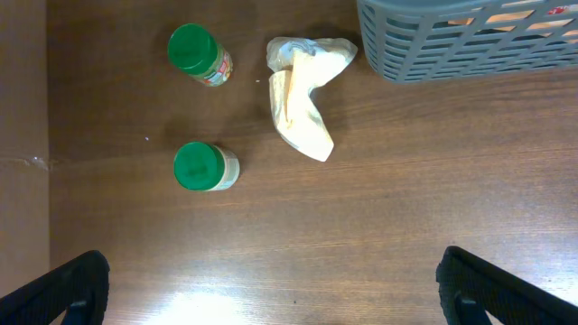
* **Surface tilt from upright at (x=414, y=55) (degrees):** 8
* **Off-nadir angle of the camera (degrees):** 14
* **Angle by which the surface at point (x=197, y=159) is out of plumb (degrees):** 89
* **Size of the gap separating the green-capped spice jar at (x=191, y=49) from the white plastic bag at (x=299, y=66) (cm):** 5.7
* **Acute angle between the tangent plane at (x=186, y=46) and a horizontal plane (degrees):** 1
